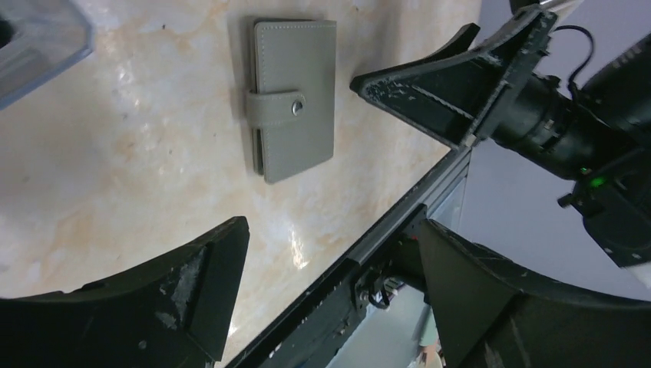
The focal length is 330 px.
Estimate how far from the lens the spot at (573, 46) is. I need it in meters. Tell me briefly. Roughly 0.481 m.
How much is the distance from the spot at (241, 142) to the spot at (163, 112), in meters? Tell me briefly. Best guess: 0.056 m.
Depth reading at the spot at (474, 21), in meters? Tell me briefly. That's 0.483 m.
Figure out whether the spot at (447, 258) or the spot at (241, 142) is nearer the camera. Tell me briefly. Looks like the spot at (447, 258).
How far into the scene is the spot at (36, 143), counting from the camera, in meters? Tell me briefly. Close to 0.139 m.
